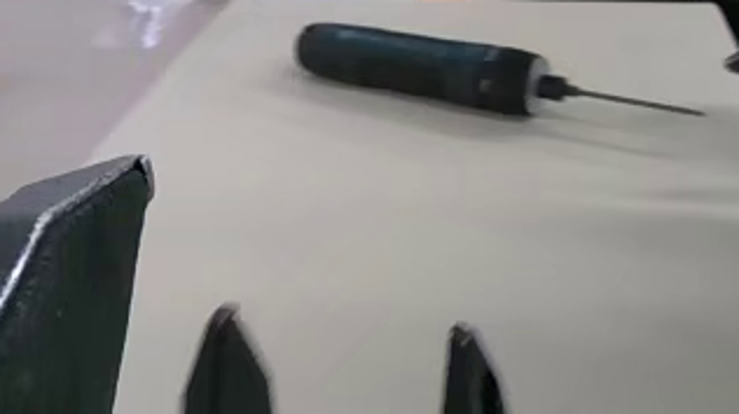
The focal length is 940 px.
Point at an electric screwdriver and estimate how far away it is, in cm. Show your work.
Location: (480, 76)
Endpoints: (299, 46), (700, 113)
Size in pixels = √((700 − 299)² + (113 − 46)²) = 407 px
Real size ≈ 25.7 cm
Distance = focal length × real size / size in pixels = 940 × 25.7 / 407 = 59.4 cm
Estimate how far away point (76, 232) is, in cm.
7.9
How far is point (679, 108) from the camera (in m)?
0.561
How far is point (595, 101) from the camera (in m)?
0.576
